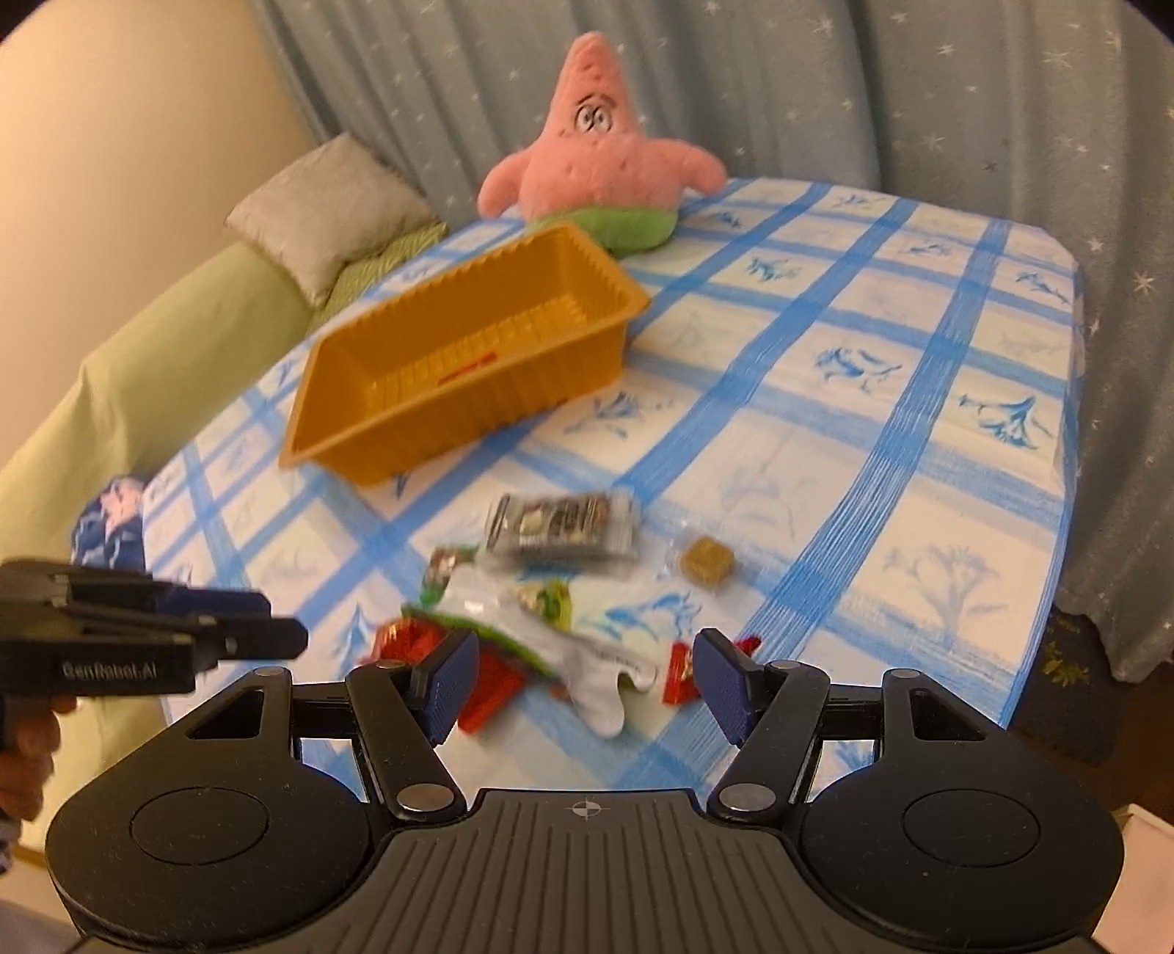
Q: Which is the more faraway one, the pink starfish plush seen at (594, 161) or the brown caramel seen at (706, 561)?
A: Of the pink starfish plush seen at (594, 161) and the brown caramel seen at (706, 561), the one sitting further away is the pink starfish plush.
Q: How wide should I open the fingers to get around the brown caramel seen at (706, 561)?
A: Side to side, the width of the brown caramel seen at (706, 561) is about 2.5 cm.
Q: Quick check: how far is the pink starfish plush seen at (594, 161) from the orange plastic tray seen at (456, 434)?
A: Going straight from the pink starfish plush seen at (594, 161) to the orange plastic tray seen at (456, 434) covers 29.4 cm.
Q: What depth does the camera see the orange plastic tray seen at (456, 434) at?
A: The orange plastic tray seen at (456, 434) is at a depth of 37.6 cm.
